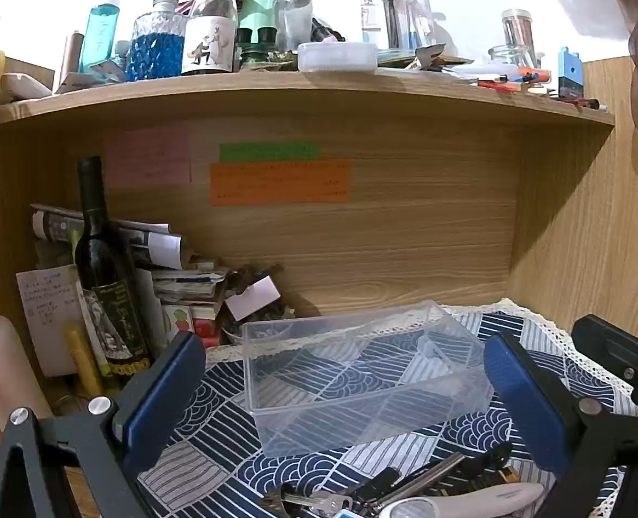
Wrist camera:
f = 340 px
Question: Checking: how far is the dark wine bottle located at 107,279 from my camera right now in inches? If it isn't there, say "none".
Answer: 11.9 in.

